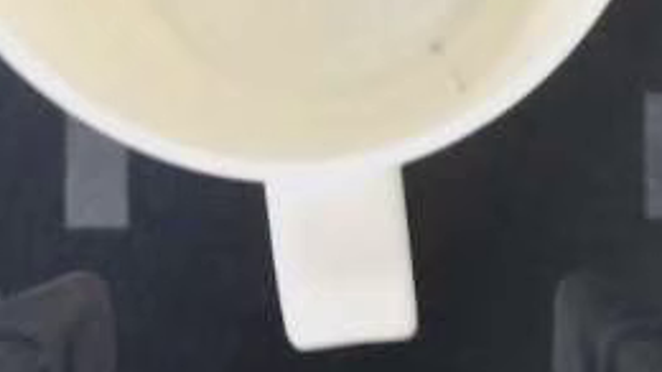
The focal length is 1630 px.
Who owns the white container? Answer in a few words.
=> Can't tell from the photo.
Let me know the depth of the handle at pixel (345, 263). (Unit: cm)
=> Around 17.5 centimeters.
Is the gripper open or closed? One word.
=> Open
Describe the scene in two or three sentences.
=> A round white container with a blocky handle, probably a mug or cup seen from above, fills the top of the view. It sits against a dark surface with a pale grey rectangle on each side. Dark, blurry shapes that look like gripper fingers show in the two lower corners.
